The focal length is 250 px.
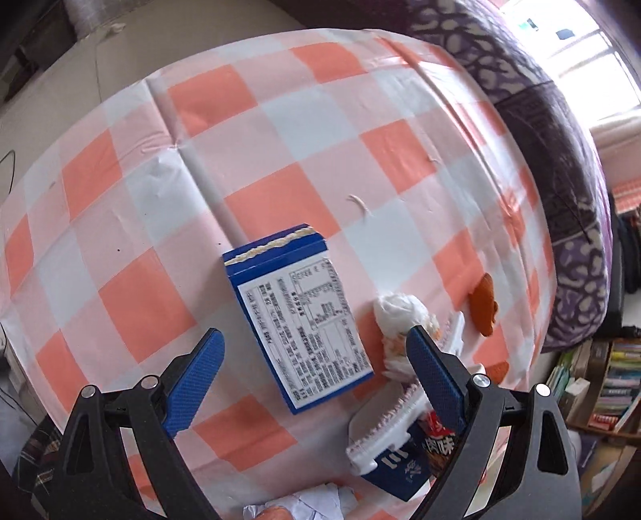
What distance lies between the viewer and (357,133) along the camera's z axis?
16.9 cm

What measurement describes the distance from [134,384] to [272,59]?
272 millimetres

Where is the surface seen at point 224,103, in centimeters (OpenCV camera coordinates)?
(-6.7, -11.8, 14.3)

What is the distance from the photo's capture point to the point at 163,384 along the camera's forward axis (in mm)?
66

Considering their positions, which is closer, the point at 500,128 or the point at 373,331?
the point at 373,331

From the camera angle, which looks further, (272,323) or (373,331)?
(373,331)

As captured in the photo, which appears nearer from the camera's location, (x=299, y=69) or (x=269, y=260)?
(x=269, y=260)

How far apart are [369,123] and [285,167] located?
3.26 inches

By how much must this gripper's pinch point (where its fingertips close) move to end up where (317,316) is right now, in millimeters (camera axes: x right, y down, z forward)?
(1, -6, 3)

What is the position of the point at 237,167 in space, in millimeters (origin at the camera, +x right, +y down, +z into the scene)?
(-51, -64, 146)

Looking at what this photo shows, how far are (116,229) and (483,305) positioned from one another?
28.9 cm

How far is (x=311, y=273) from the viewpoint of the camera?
0.134 m

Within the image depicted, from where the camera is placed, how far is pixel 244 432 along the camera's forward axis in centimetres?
13.7

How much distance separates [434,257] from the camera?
0.182 meters

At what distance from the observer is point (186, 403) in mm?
69

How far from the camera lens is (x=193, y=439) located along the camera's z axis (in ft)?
0.413

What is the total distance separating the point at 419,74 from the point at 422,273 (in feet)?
0.708

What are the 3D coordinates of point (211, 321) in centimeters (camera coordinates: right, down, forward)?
(-6.3, 3.4, 13.7)

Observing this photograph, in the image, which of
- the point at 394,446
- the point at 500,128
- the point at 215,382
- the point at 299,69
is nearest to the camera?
the point at 394,446

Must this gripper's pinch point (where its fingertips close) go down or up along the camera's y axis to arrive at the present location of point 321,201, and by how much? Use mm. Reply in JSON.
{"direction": "up", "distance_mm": 77}

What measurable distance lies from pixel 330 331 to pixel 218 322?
0.067m

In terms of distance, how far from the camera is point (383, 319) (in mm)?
148

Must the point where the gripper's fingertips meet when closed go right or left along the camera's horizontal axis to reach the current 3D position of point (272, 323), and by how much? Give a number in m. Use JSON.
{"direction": "left", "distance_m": 0.023}

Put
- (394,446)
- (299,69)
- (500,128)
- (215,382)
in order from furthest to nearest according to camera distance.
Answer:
(500,128) → (299,69) → (215,382) → (394,446)

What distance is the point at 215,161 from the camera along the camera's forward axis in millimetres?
142

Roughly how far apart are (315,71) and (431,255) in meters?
0.183

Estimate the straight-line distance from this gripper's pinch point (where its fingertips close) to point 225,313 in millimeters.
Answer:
55
